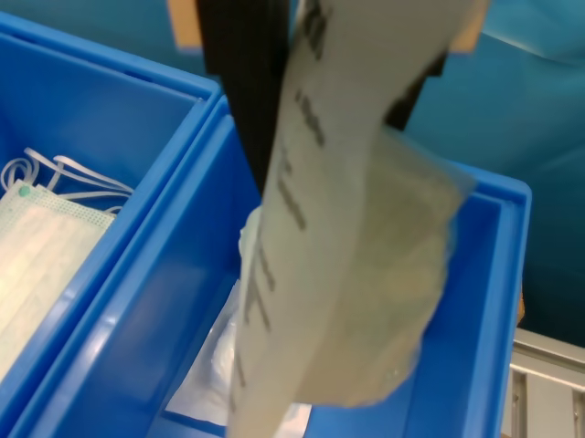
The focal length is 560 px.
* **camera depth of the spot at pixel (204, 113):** 265 mm
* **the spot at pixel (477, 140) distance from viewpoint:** 430 mm
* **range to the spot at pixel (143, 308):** 228 mm
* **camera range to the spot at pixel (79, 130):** 326 mm
